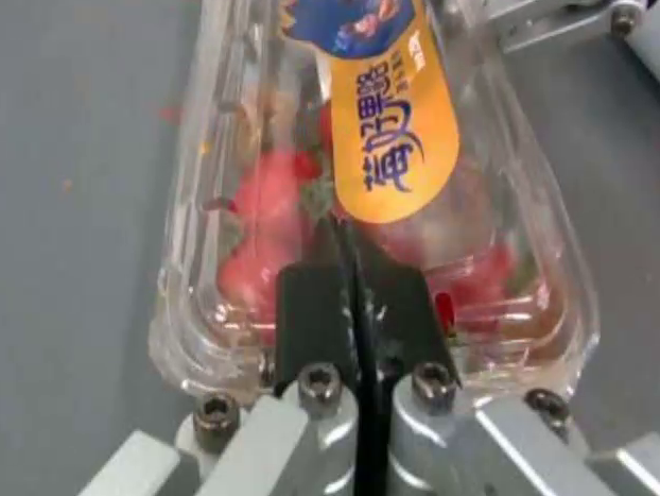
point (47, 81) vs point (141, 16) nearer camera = point (47, 81)
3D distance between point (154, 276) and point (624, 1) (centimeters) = 14.4
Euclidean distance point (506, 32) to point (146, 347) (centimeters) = 13.5
